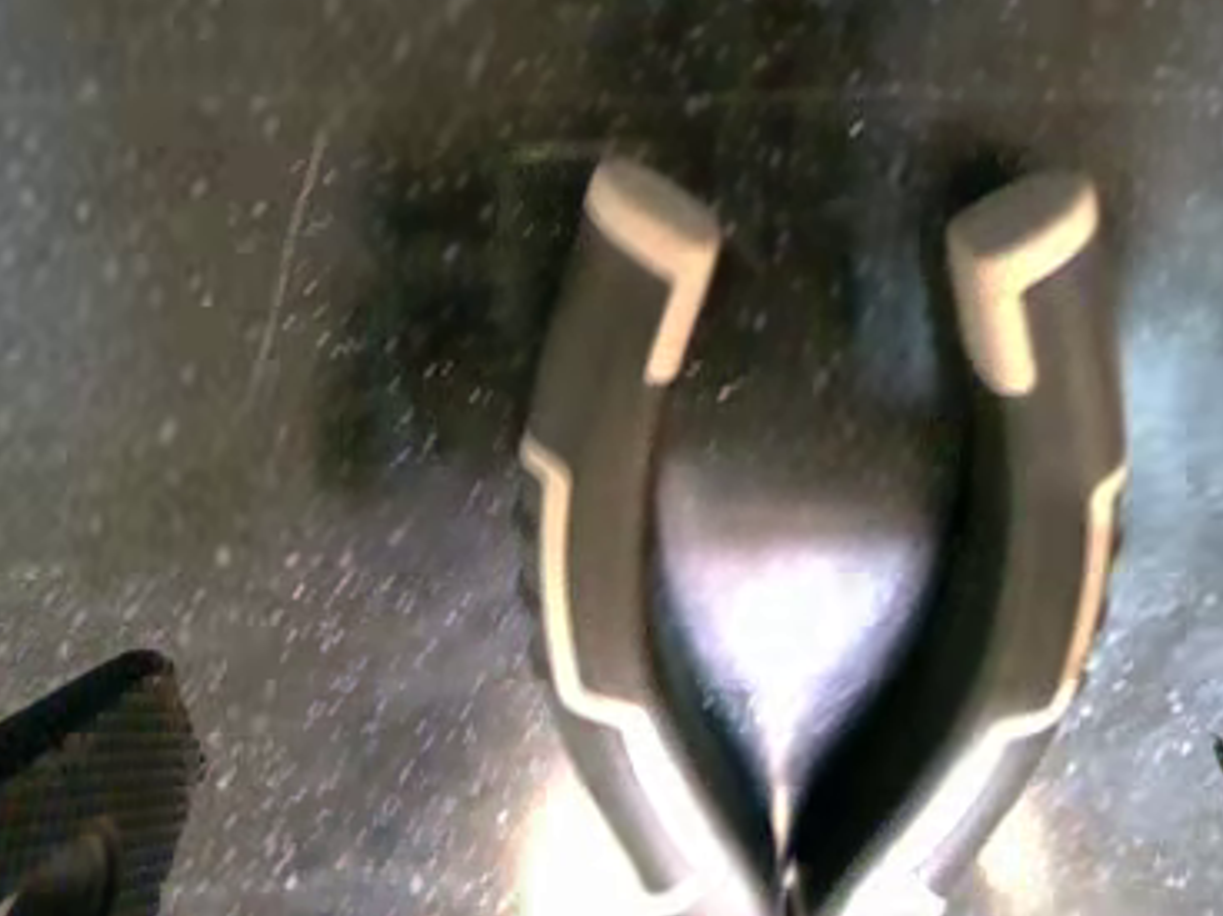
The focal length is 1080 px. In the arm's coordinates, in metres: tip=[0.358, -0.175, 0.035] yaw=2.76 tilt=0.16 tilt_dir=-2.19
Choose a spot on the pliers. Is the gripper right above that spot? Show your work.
Pliers: pixel (584, 521)
Spot straight below the gripper: (685, 594)
Gap right in the picture ~ -0.010 m
Gap up in the picture ~ 0.015 m
Picture right, in the arm's axes = (cos(yaw), sin(yaw)) = (cos(2.76), sin(2.76)) = (-0.928, 0.372)
Picture up, in the arm's axes = (-sin(yaw), cos(yaw)) = (-0.372, -0.928)
Move = gap right * picture right + gap up * picture up = -0.010 * (-0.928, 0.372) + 0.015 * (-0.372, -0.928) = (0.004, -0.018) m
Goal = tip + move = (0.358, -0.175) + (0.004, -0.018) = (0.362, -0.193) m
Distance to move = sqrt(0.004**2 + (-0.018)**2) = 0.018 m
Lined up (within 0.02 m)? 0.018 < 0.02, so yes
